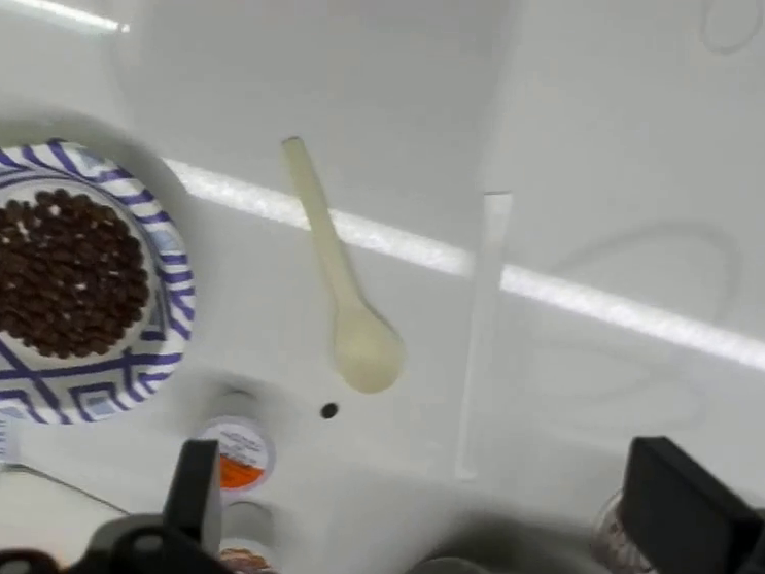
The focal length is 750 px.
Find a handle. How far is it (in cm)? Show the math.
Position in the image: (331, 250)
Edges: (291, 137), (349, 303)
Span in pixels = sqrt((349 - 291)^2 + (303 - 137)^2) = 176 px
True span ≈ 9.3 cm
Distance from the camera = focal length * true span / span in pixels = 750 * 9.3 / 176 = 39.6 cm
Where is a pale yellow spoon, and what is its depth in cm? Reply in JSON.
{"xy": [367, 343], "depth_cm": 43.1}
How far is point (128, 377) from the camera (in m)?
0.411
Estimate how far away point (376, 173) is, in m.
0.389
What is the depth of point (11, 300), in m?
0.417
